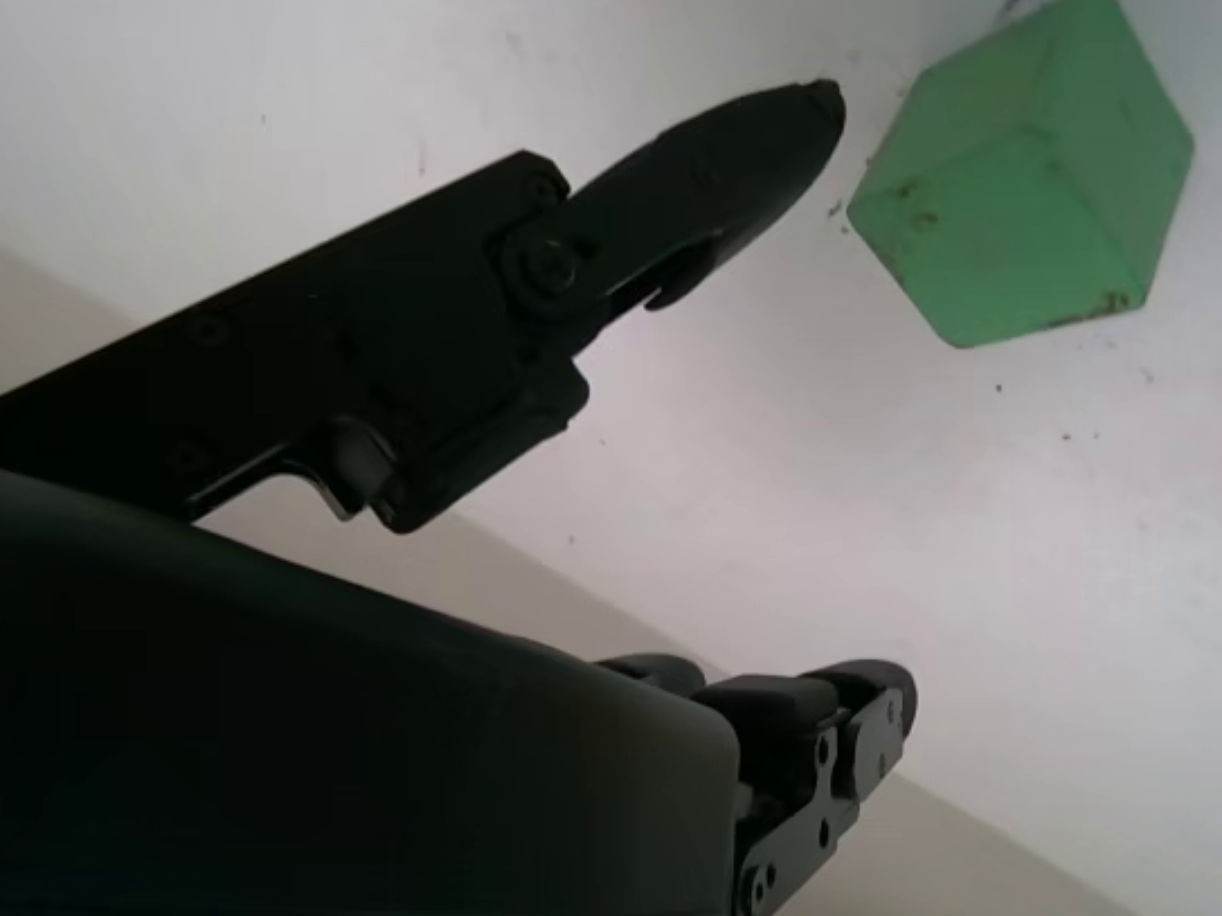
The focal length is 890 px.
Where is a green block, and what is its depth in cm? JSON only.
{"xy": [1018, 194], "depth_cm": 17.2}
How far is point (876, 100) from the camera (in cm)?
22.6
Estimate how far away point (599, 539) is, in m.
0.614
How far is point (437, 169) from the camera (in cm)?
34.3
